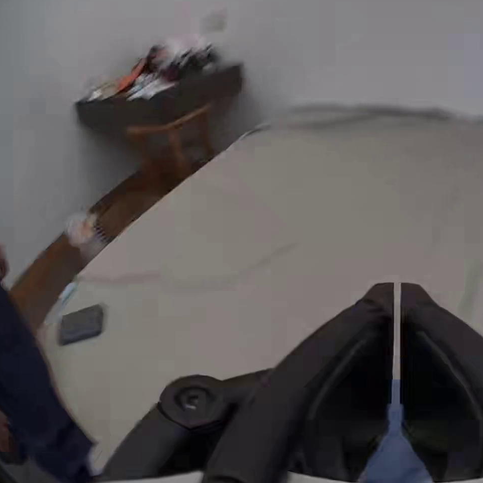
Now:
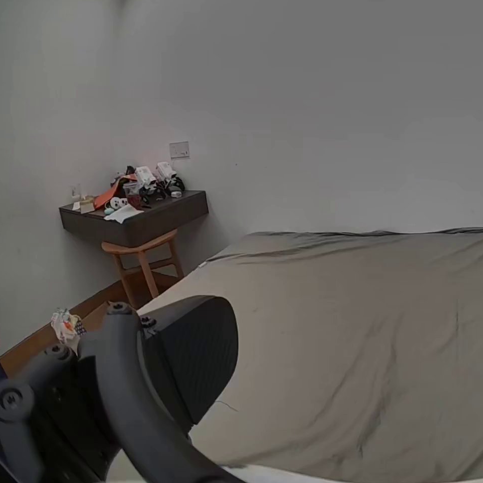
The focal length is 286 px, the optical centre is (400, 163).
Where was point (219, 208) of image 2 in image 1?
[256, 78]
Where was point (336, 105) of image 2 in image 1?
out of view
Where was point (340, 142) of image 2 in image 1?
[398, 14]
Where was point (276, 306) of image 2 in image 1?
[335, 174]
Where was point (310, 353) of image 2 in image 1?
[385, 221]
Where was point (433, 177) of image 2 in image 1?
out of view
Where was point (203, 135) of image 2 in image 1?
[240, 5]
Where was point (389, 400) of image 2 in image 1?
[480, 271]
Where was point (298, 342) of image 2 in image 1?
[369, 209]
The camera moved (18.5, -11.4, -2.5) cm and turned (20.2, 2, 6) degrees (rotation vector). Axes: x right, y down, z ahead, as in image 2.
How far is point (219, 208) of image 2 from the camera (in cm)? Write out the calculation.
Same point in image 1: (256, 78)
Lens distortion: too large to triangulate
Depth ≈ 140.1 cm
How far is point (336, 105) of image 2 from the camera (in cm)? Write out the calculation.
Same point in image 1: out of view, so can't triangulate
Depth ≈ 130.1 cm
